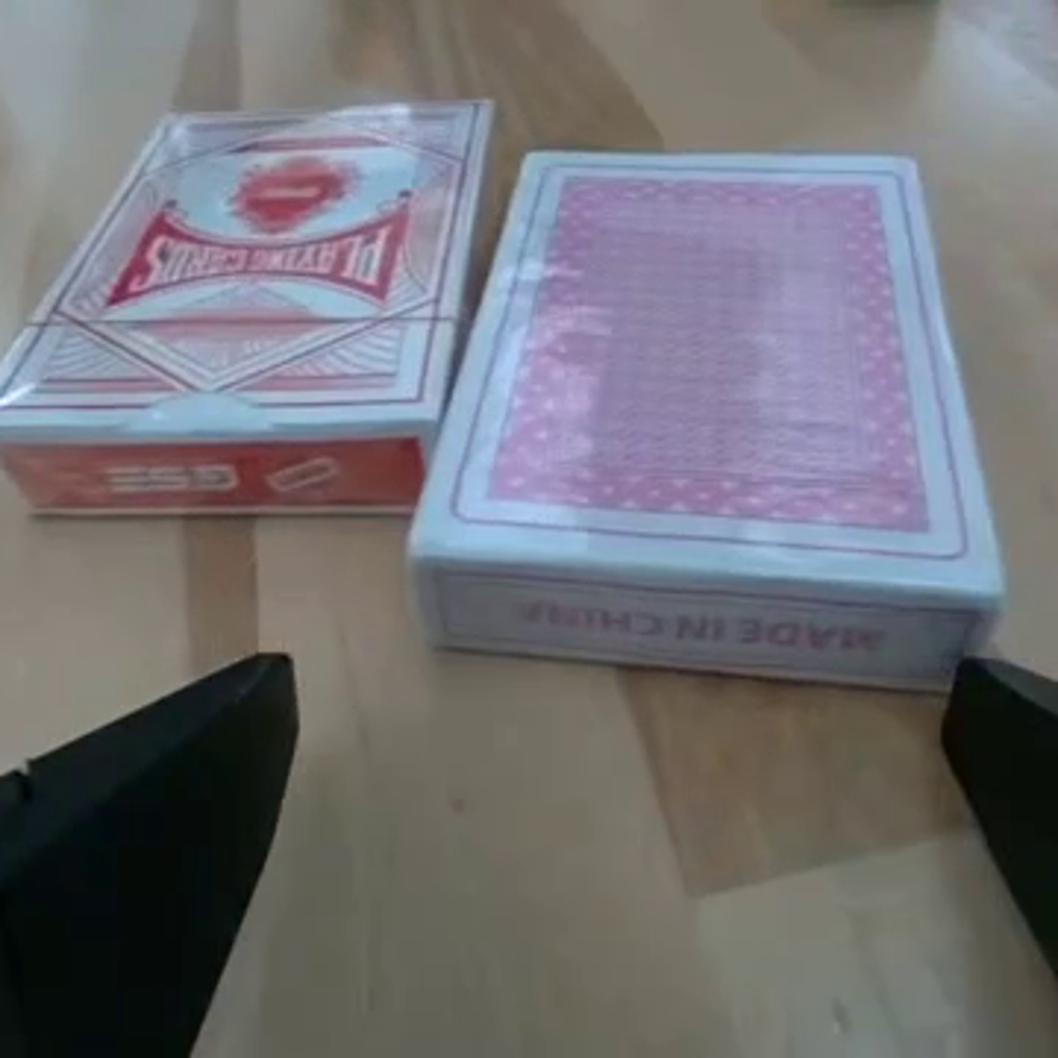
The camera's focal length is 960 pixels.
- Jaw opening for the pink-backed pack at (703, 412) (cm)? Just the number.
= 6.5
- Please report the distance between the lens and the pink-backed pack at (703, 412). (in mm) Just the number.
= 122
